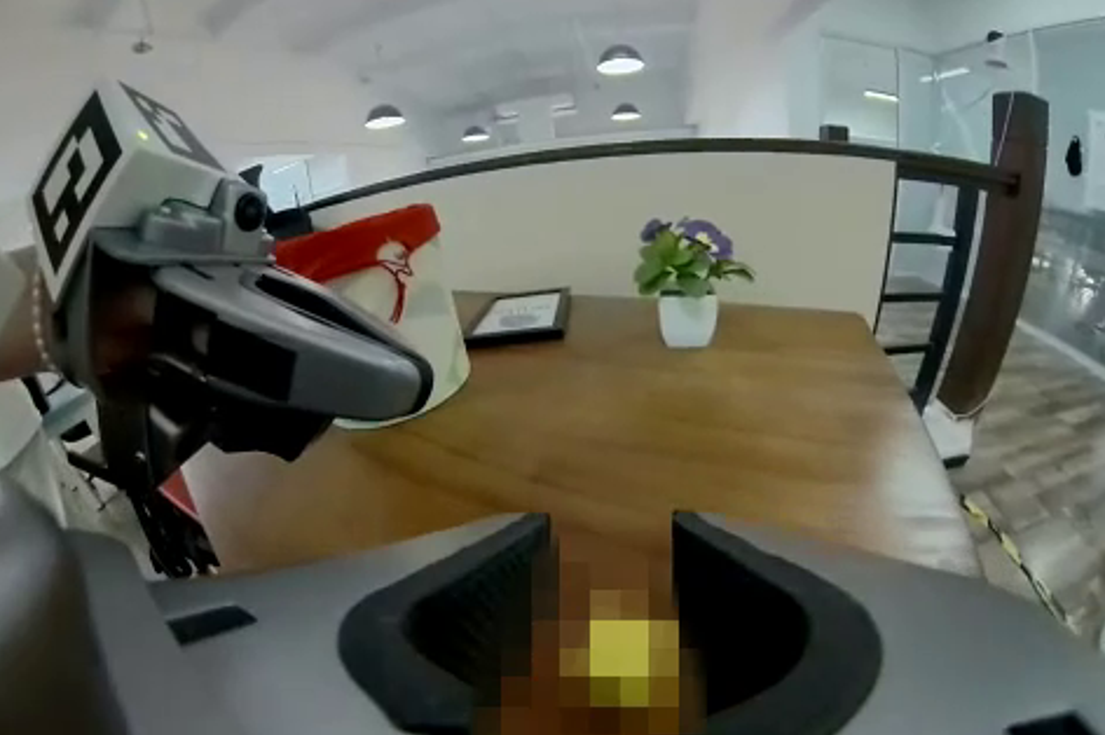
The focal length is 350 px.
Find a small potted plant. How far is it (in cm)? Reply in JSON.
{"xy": [684, 258], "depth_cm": 34.6}
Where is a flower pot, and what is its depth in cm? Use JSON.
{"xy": [689, 321], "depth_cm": 39.6}
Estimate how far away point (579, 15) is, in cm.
371.5
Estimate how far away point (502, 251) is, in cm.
79.2
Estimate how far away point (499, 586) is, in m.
0.070
